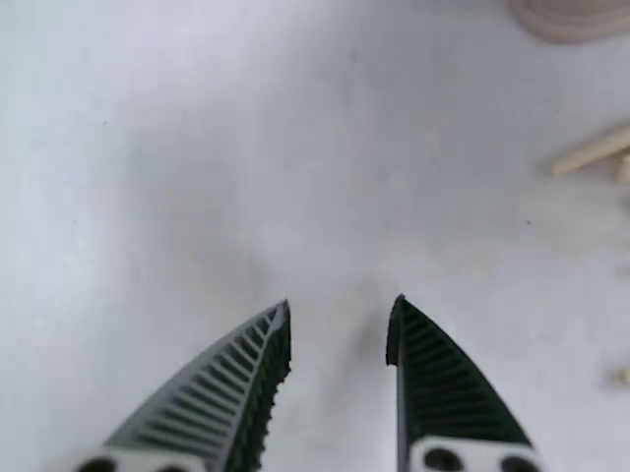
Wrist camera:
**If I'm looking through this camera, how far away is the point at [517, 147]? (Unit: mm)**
134 millimeters

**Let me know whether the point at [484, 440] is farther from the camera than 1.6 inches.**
yes

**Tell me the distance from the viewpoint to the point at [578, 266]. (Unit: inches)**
5.0 inches

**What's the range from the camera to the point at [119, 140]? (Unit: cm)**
16.9 centimeters

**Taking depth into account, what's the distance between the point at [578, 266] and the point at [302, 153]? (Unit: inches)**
3.6 inches

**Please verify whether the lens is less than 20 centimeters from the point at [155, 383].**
yes

